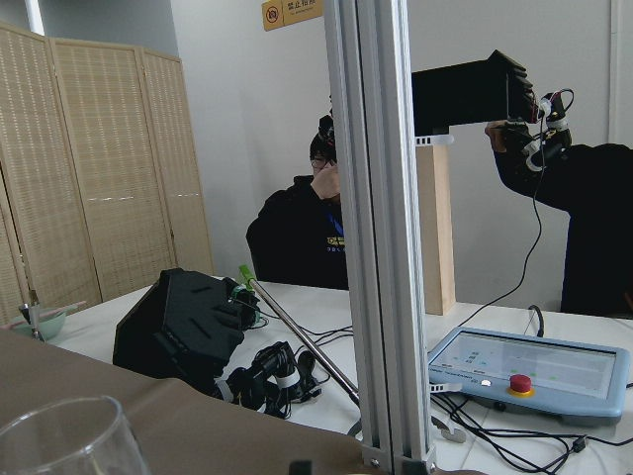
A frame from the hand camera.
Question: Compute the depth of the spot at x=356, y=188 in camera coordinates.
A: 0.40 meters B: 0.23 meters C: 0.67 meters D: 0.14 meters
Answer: A: 0.40 meters

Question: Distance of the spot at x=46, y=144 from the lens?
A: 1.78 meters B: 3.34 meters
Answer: A: 1.78 meters

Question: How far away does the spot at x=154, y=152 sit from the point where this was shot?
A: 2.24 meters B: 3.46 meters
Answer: A: 2.24 meters

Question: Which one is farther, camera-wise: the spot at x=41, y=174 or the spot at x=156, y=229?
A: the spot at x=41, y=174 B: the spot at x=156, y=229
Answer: B: the spot at x=156, y=229

